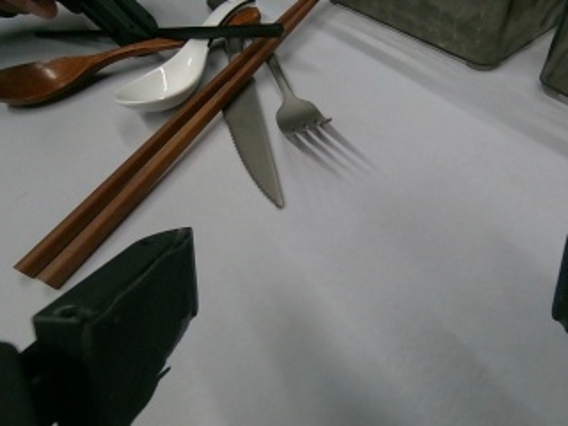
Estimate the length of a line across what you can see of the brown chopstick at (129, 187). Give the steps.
Physical size ~ 17.7 cm
Edge pixels: (37, 276), (274, 51)
Apparent size = sqrt((274 - 37)**2 + (276 - 51)**2) = 327 px
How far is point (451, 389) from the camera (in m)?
0.119
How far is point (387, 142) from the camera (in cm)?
18.8
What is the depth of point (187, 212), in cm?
17.8
